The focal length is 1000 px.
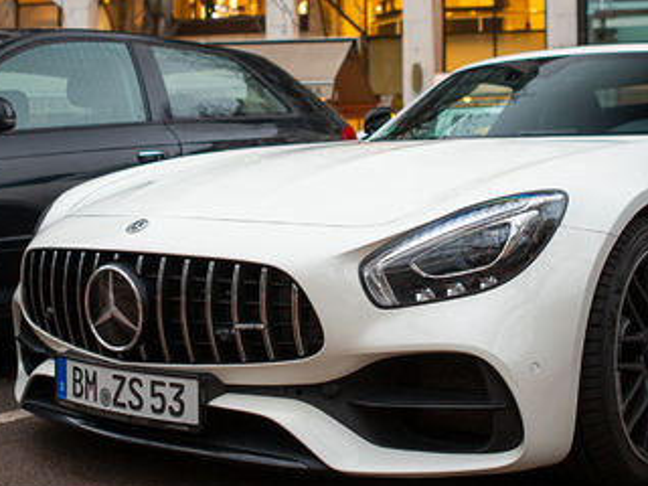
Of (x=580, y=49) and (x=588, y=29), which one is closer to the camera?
(x=580, y=49)

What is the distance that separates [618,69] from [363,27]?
20779mm

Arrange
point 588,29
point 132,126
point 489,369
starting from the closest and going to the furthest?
1. point 489,369
2. point 132,126
3. point 588,29

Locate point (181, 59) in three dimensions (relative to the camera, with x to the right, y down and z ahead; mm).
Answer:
(-757, -973, 5277)

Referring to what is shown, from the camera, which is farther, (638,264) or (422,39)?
(422,39)

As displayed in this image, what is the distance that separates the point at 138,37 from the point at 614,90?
2.48 metres

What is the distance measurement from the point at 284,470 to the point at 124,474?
1.83 feet

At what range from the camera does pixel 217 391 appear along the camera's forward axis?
2677 millimetres

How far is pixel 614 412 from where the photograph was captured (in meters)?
2.63

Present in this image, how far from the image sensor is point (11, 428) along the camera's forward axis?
3645 millimetres

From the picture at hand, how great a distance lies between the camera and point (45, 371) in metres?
3.11

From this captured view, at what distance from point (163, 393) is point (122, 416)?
0.18 metres

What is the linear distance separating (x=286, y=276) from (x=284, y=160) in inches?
42.3

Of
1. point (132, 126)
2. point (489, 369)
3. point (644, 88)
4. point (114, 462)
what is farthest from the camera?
point (132, 126)

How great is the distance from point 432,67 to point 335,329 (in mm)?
20962

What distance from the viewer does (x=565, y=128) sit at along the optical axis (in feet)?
12.3

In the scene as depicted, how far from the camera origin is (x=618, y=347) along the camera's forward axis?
269cm

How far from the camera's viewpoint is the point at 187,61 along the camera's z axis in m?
5.30

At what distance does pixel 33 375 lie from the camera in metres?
3.17

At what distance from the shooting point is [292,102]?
5.77m

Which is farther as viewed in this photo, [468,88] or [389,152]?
[468,88]

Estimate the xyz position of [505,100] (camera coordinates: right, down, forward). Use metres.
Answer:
(0.73, -0.57, 4.00)

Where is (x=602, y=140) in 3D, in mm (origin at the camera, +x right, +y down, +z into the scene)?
(931, -343, 3341)
